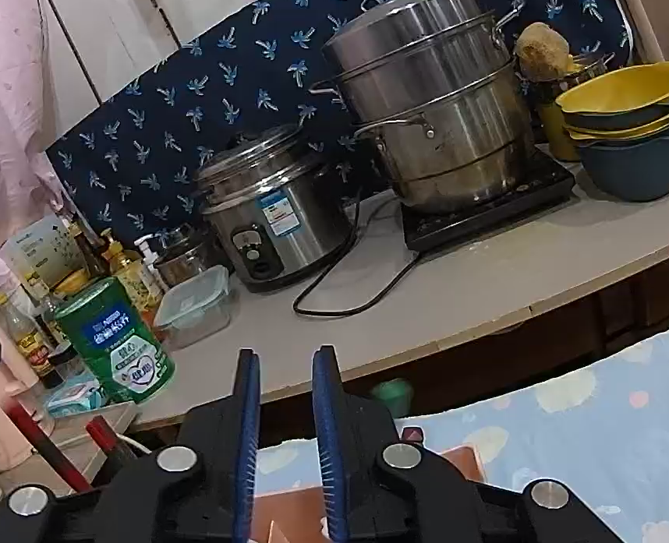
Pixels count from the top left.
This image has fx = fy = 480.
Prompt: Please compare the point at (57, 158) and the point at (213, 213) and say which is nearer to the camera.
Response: The point at (213, 213).

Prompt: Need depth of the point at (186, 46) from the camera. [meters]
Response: Approx. 0.972 m.

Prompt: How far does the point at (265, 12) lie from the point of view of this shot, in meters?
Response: Approx. 0.925 m.

